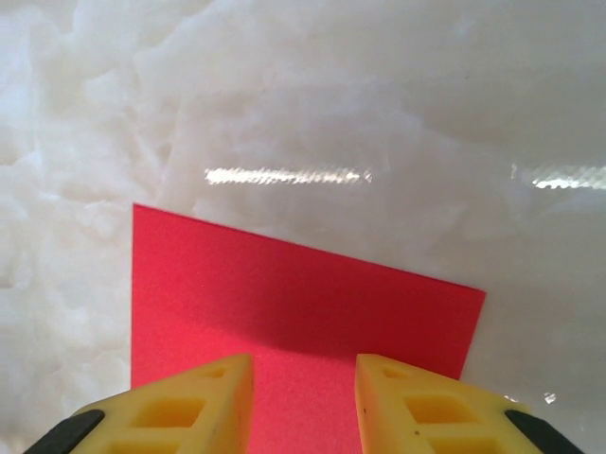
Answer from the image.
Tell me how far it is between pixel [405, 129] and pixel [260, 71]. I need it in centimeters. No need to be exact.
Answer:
approximately 4 cm
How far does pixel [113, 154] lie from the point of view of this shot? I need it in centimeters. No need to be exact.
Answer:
approximately 10 cm
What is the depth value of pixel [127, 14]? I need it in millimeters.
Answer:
approximately 91 mm
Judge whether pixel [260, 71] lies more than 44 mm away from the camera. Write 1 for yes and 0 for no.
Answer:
1
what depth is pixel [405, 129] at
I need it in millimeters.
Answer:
approximately 77 mm
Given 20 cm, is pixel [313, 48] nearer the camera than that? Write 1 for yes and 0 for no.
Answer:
1
